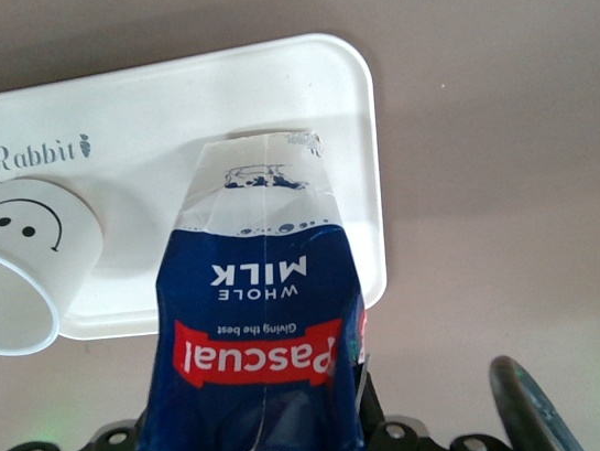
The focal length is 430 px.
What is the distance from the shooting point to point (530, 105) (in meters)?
0.266

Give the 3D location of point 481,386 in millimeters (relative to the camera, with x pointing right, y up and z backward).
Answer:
(183, -162, -425)

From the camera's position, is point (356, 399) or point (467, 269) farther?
point (467, 269)

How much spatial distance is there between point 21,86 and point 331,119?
198mm

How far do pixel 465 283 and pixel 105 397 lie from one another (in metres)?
0.389

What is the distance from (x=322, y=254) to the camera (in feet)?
0.506

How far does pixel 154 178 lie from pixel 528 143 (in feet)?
0.830

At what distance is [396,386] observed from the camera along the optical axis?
0.429 meters

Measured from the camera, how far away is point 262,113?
26.9cm

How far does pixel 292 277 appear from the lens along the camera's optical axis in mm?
145

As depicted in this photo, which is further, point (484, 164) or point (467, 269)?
point (467, 269)

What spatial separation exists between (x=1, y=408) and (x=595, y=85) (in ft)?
2.079

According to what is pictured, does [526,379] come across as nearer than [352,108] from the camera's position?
Yes

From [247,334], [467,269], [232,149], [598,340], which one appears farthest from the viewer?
[598,340]

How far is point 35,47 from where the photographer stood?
25.4 centimetres

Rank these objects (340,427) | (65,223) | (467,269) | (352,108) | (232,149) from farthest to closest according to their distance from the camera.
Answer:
(467,269)
(65,223)
(352,108)
(232,149)
(340,427)

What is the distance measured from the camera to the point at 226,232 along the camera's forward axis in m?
0.164

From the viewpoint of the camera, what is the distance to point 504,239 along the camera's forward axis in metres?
0.324

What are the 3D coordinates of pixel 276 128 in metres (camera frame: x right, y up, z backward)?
(-0.015, 0.062, -0.274)

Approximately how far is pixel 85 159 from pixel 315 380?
0.245m

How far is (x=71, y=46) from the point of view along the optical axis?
0.832 ft

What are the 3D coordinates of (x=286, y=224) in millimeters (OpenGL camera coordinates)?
(-5, 0, -168)

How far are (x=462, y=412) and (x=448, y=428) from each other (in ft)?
0.105
